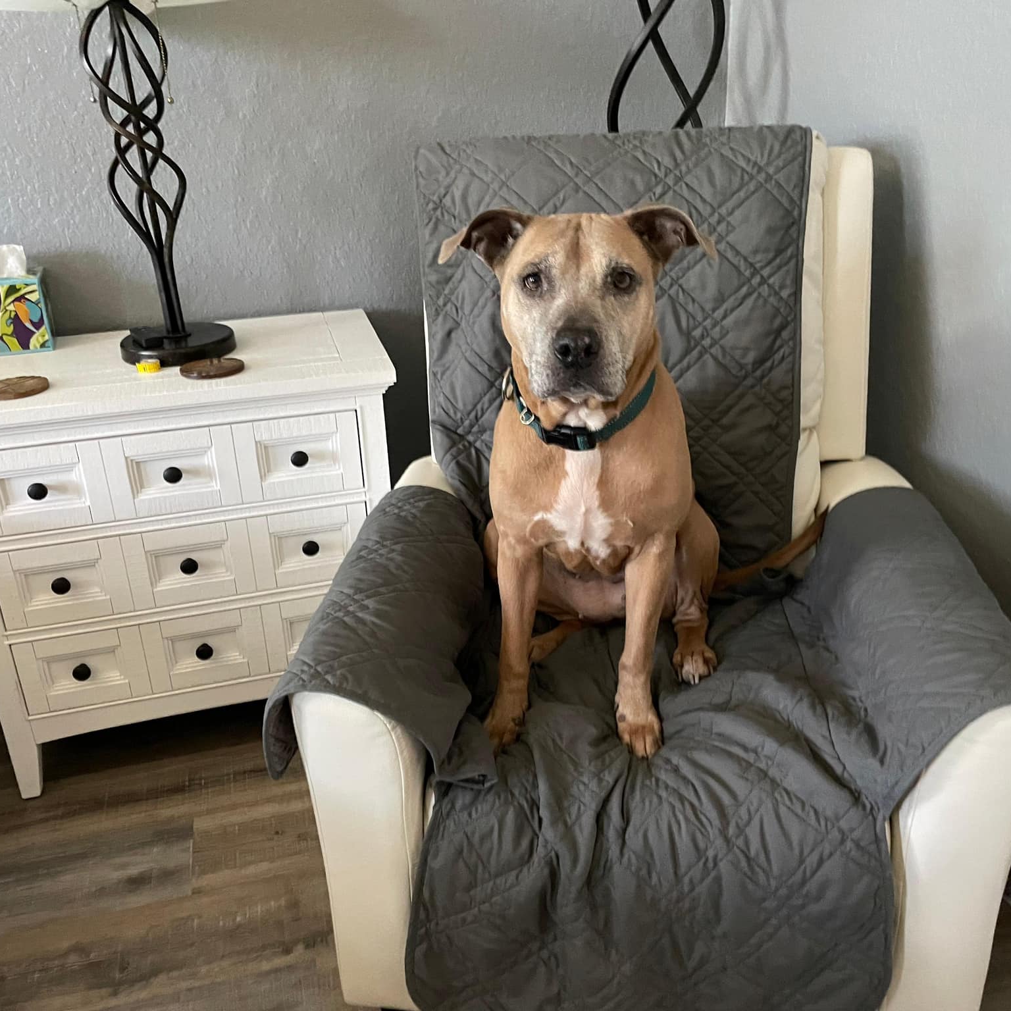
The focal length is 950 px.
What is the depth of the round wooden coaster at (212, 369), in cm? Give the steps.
Edges: (180, 373), (245, 365)
Real span ≈ 11.3 cm
Span in the image = √((245 - 180)² + (373 - 365)²) = 65 px
Distance = focal length × real span / span in the image = 950 × 11.3 / 65 = 165.2 cm
